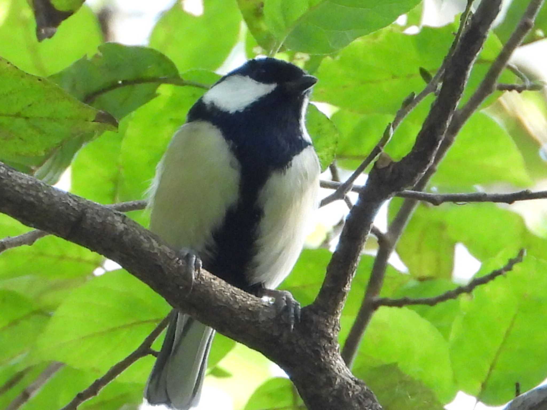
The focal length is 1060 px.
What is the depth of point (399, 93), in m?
0.38
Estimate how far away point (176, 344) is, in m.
0.42
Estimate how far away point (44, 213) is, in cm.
29.8
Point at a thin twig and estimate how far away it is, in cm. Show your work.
Pixel: (452, 292)
Edge pixels: (374, 307), (521, 261)
Size in pixels = sqrt((521 - 374)^2 + (307 - 261)^2) = 154 px
Physical size ≈ 5.2 cm
Depth = focal length * physical size / size in pixels = 1060 * 5.2 / 154 = 35.8 cm
